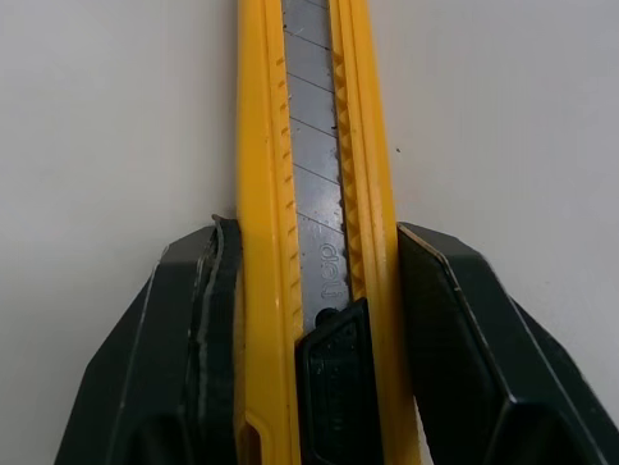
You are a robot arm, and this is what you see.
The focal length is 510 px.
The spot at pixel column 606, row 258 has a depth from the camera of 11.0 centimetres.
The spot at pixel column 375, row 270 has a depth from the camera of 8.9 centimetres.
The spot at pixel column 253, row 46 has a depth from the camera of 10.2 centimetres.
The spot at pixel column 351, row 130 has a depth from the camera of 9.8 centimetres.
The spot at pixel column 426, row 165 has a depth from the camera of 11.7 centimetres.
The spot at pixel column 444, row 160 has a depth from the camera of 11.7 centimetres.
